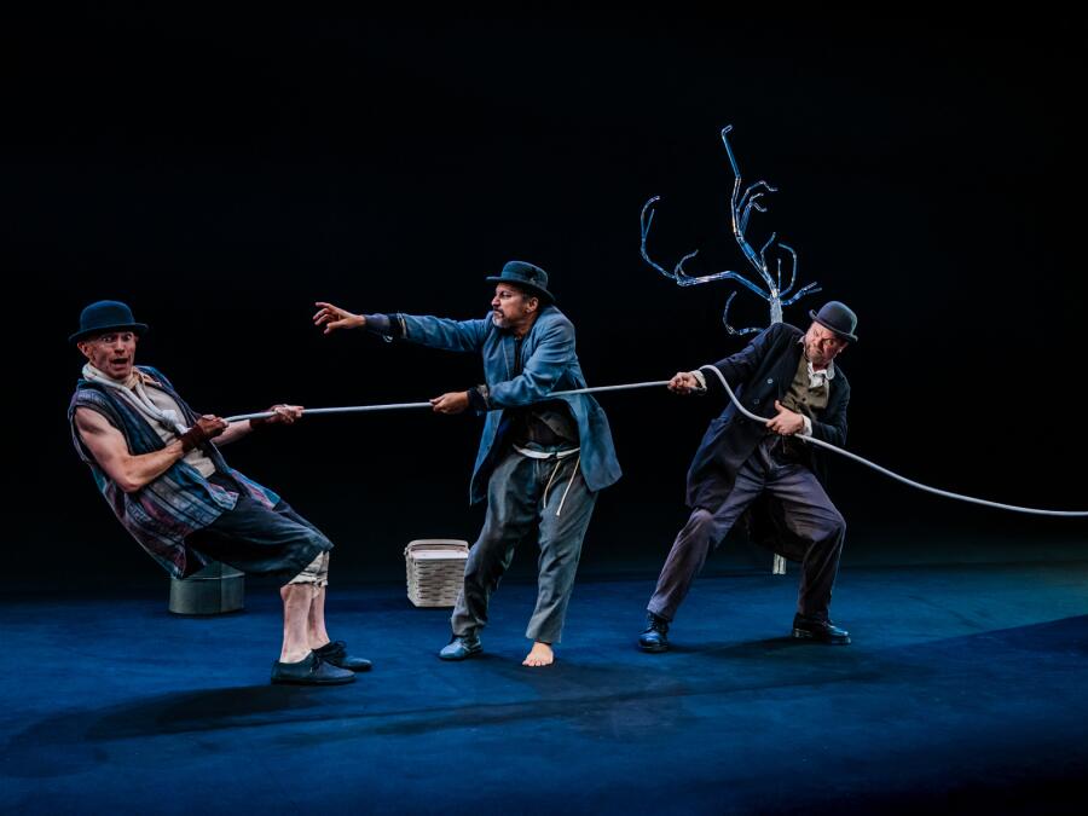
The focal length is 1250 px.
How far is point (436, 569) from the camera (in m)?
5.598
